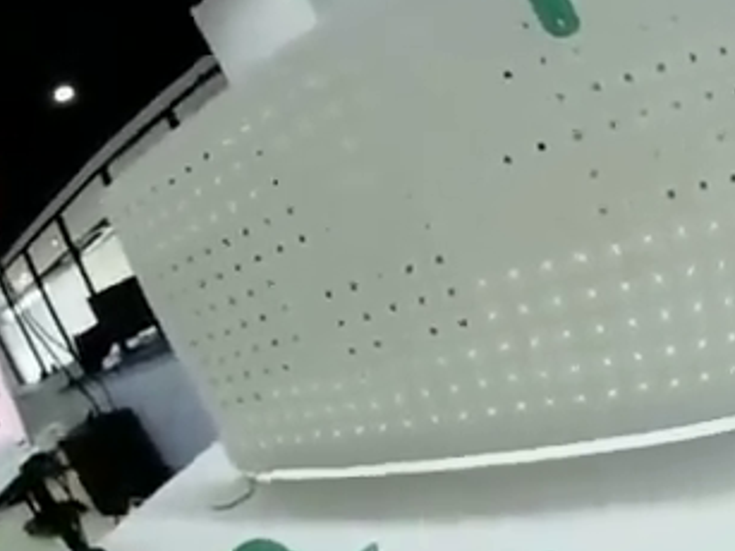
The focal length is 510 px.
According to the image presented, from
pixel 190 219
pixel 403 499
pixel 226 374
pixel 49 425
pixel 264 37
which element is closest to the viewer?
pixel 403 499

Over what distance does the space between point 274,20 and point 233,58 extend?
358 mm

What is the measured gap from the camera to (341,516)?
16.11 inches

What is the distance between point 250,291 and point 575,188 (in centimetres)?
29.6

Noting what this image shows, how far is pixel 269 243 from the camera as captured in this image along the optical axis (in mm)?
433

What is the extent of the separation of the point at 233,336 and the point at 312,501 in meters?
0.181

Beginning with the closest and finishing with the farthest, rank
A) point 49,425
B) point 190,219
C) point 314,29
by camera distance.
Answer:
point 314,29 < point 190,219 < point 49,425

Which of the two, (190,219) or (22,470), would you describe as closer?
(190,219)

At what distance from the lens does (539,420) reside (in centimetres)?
37.8

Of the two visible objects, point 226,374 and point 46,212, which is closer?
point 226,374

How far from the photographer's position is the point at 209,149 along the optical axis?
0.425 m

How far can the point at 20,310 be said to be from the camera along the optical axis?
4.910 metres

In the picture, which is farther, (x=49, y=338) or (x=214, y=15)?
(x=49, y=338)

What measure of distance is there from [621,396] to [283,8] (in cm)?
277.6

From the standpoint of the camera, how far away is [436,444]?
1.398ft

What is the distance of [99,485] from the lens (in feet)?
7.622

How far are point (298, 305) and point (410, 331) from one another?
4.08 inches

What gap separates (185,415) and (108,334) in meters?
0.814

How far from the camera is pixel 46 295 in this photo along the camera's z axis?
190.16 inches

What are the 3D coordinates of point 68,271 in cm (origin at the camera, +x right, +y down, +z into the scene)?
(-316.2, -14.6, 476.1)

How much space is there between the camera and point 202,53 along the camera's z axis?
365.8cm

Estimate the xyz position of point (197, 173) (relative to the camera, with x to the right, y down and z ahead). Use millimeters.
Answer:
(-149, -97, 438)

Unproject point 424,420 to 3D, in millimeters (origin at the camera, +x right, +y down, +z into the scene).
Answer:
(52, 122, 425)
